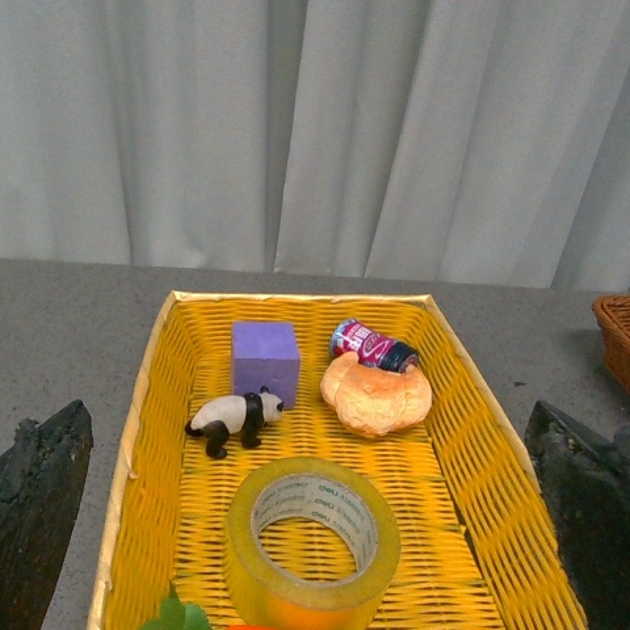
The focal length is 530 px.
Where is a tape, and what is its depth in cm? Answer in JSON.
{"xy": [313, 488], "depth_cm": 37.3}
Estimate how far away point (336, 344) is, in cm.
52.2
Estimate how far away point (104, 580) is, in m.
0.279
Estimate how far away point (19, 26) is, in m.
0.565
